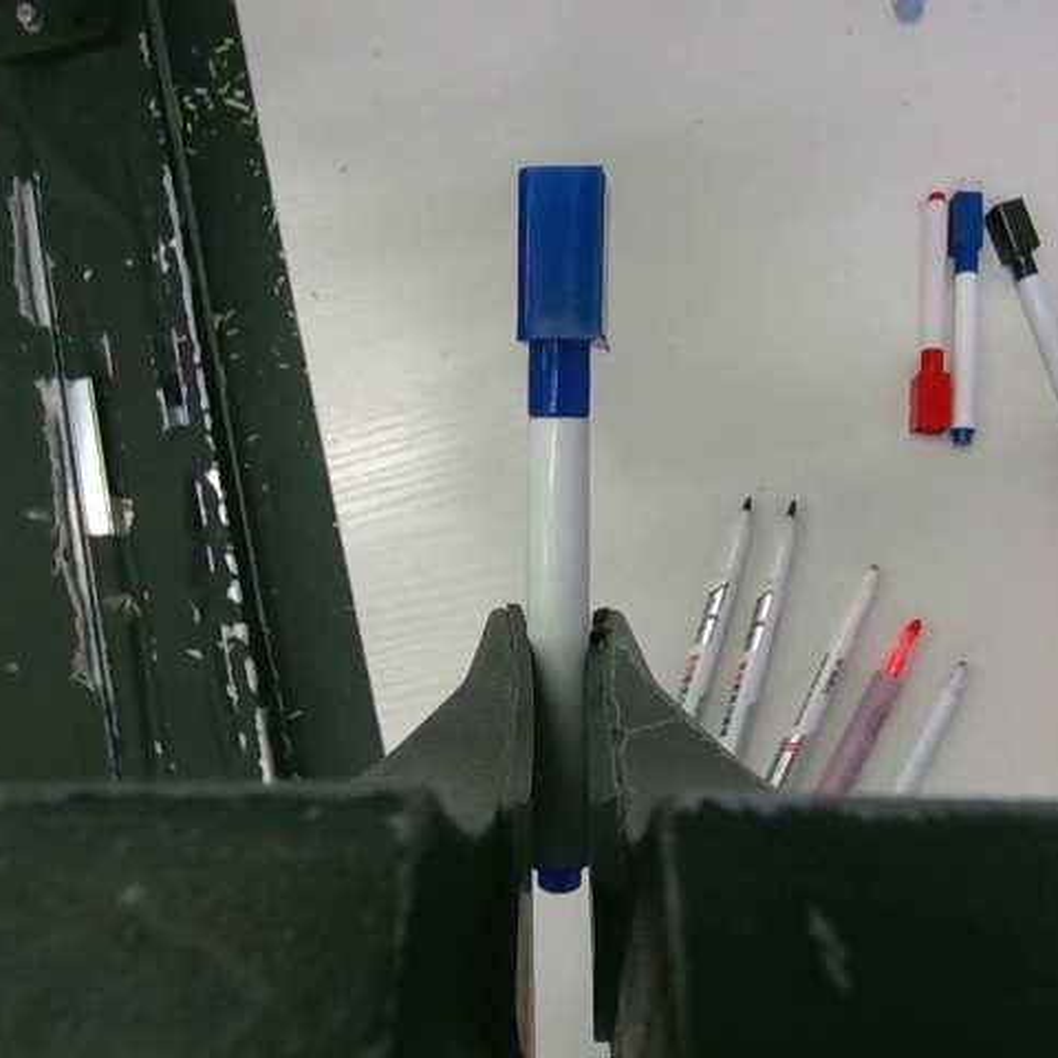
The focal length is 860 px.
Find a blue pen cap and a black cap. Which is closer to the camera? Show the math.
Blue pen cap: pixel (563, 241), depth ≈ 11.5 cm
Black cap: pixel (1008, 221), depth ≈ 35.3 cm
Compare the depths: 11.5 < 35.3
Closer to the camera: blue pen cap
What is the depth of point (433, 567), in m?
0.349
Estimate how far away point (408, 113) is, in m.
0.384
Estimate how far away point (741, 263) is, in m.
0.365
